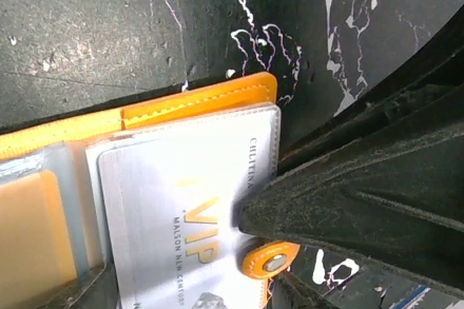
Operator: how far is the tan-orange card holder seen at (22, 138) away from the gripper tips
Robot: Right now, the tan-orange card holder seen at (22, 138) is 2.6 inches from the gripper tips.
